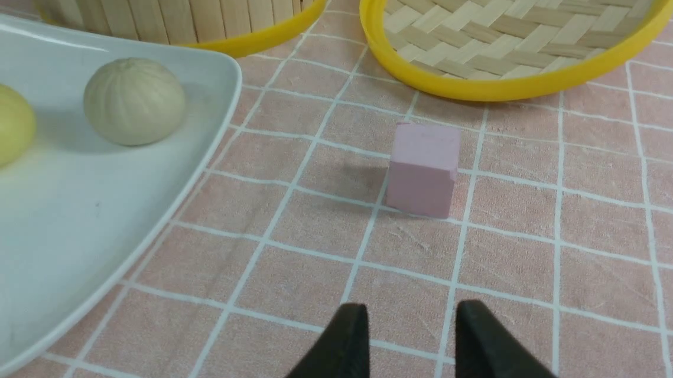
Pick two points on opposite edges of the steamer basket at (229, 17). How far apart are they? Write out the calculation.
Actual span ≈ 19.1 cm
Edges: (43, 19), (316, 19)
Apparent span = 316 − 43 = 273 px
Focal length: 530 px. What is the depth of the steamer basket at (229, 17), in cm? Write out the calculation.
Depth = focal length × actual span ÷ apparent span = 530 × 19.1 ÷ 273 = 37.1 cm
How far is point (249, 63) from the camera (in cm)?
37.7
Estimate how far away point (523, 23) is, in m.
0.387
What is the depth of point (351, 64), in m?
0.384
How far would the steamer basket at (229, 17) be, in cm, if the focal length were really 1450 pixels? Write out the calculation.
Depth = focal length × actual span ÷ apparent span = 1450 × 19.1 ÷ 273 = 101.4 cm
